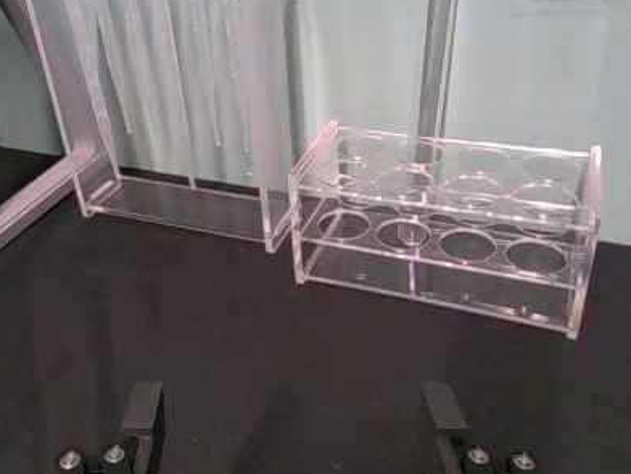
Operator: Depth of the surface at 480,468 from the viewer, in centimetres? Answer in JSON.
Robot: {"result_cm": 14.0}
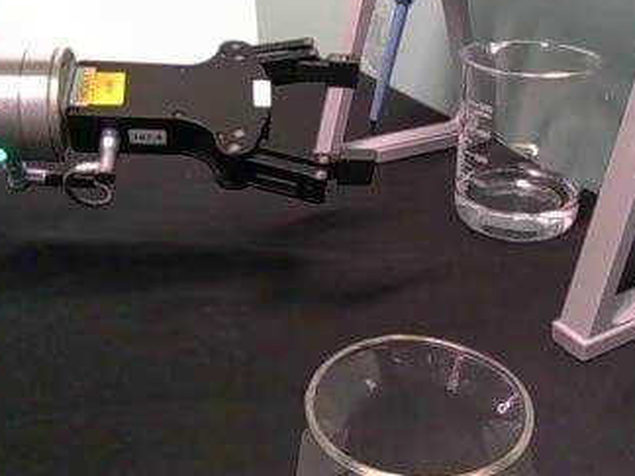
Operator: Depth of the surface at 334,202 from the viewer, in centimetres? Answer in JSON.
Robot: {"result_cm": 56.5}
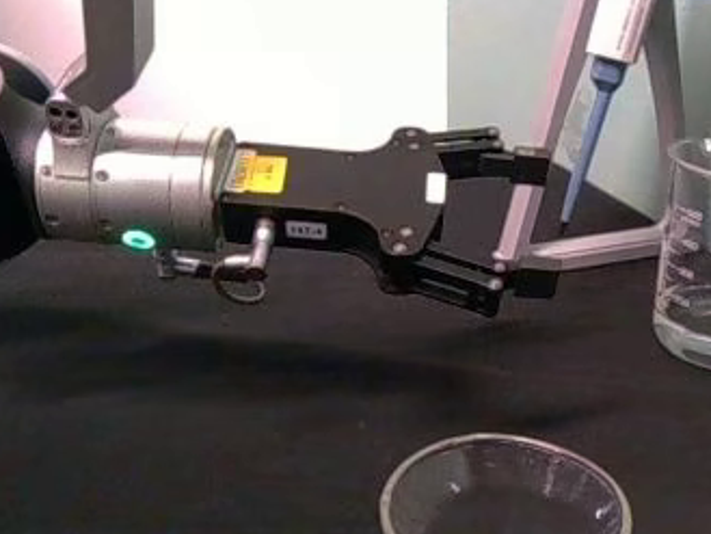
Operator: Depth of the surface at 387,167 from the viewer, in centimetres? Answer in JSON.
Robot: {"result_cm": 38.5}
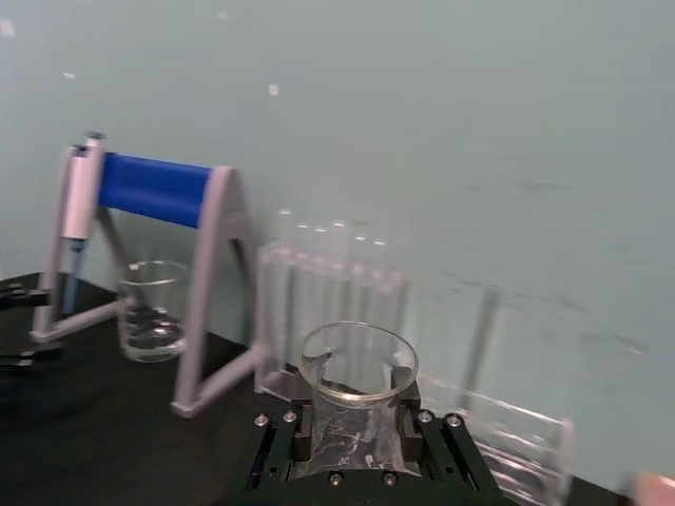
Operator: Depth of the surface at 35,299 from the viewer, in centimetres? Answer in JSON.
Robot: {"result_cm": 42.6}
